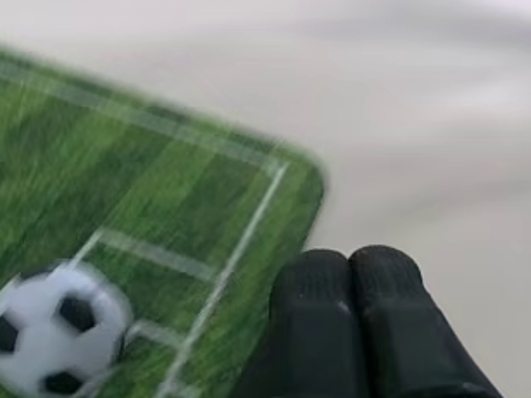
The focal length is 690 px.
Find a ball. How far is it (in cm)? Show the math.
Location: (57, 331)
Endpoints: (3, 383), (106, 279)
Size in pixels = sqrt((106 - 3)**2 + (383 - 279)**2) = 146 px
True size ~ 2.5 cm
Distance from the camera = focal length * true size / size in pixels = 690 * 2.5 / 146 = 11.8 cm
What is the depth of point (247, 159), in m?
0.202
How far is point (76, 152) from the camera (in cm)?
18.7
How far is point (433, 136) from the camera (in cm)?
24.0
